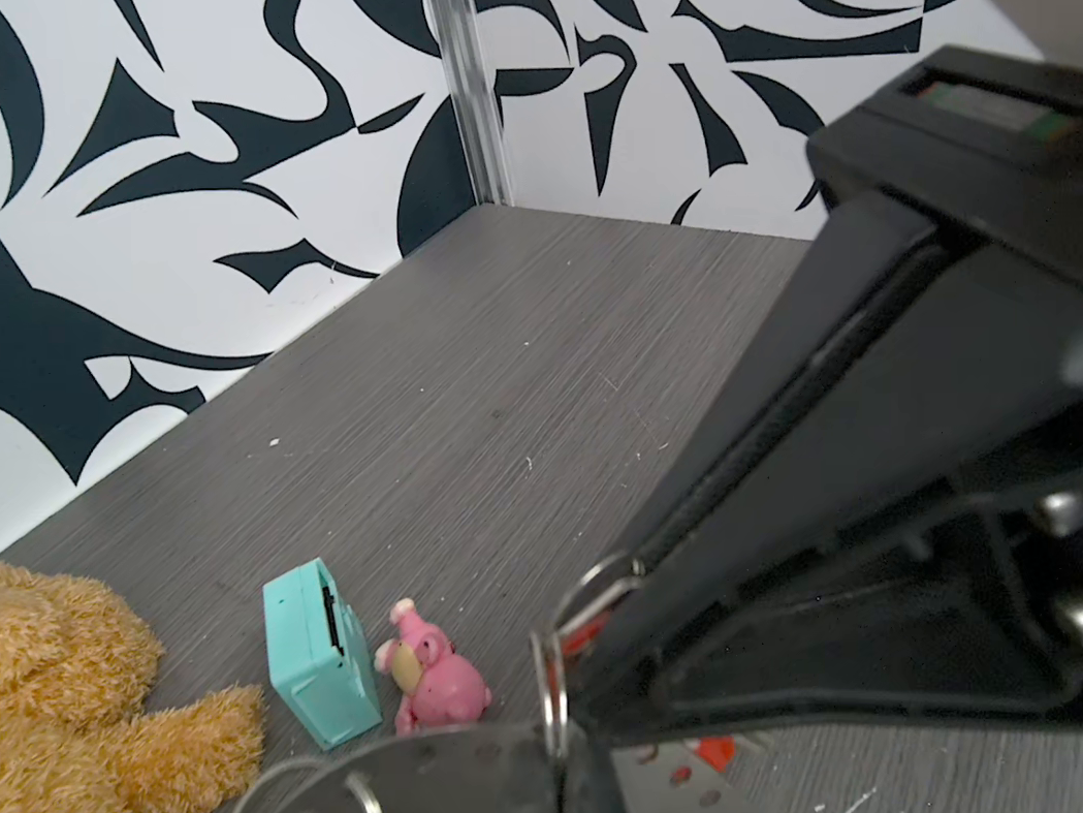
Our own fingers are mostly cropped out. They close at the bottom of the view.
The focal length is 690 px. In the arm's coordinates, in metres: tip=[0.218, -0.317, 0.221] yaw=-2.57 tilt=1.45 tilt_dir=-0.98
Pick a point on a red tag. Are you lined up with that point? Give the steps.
Red tag: at (585, 630)
Spot straight below the gripper: below the picture
Error right in the picture ≈ 0.008 m
Error up in the picture ≈ 0.016 m
Picture right, in the arm's axes = (cos(yaw), sin(yaw)) = (cos(-2.57), sin(-2.57)) = (-0.841, -0.541)
Picture up, in the arm's axes = (-sin(yaw), cos(yaw)) = (0.541, -0.841)
Move = error right × picture right + error up × picture up = 0.008 × (-0.841, -0.541) + 0.016 × (0.541, -0.841) = (0.002, -0.018) m
New position = tip + move = (0.218, -0.317) + (0.002, -0.018) = (0.220, -0.335) m
Length of the move = √(0.002² + (-0.018)²) = 0.018 m
Lined up (within 0.02 m)? 0.018 < 0.02, so yes
